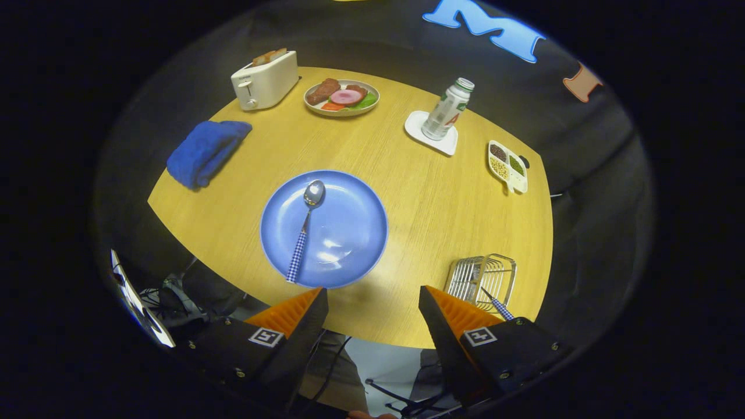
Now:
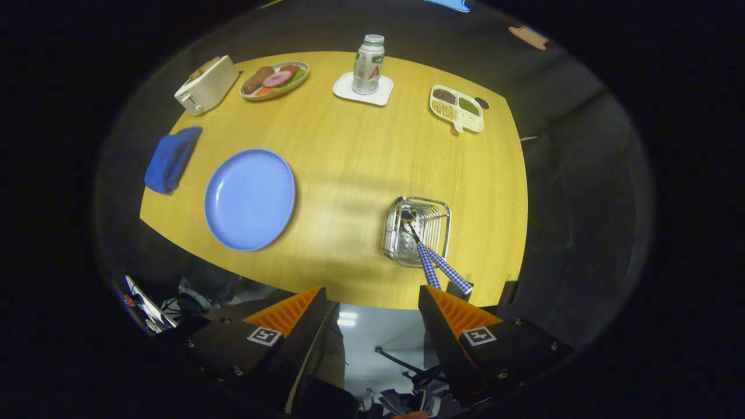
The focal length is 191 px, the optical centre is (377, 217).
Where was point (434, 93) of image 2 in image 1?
[491, 149]
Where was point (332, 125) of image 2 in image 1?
[404, 166]
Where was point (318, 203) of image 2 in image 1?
[385, 246]
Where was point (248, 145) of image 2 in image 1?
[312, 163]
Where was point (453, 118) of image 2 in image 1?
[506, 177]
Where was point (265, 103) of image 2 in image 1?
[331, 121]
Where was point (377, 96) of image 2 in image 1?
[445, 144]
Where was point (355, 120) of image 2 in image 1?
[427, 166]
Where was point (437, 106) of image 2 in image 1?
[494, 164]
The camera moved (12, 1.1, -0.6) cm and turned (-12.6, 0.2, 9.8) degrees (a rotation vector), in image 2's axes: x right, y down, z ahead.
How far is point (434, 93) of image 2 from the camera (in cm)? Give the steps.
Same point in image 1: (491, 149)
Lens distortion: too large to triangulate
Estimated depth ≈ 37.7 cm
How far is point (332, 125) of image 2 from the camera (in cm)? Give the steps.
Same point in image 1: (404, 166)
Lens distortion: too large to triangulate
Estimated depth ≈ 34.4 cm
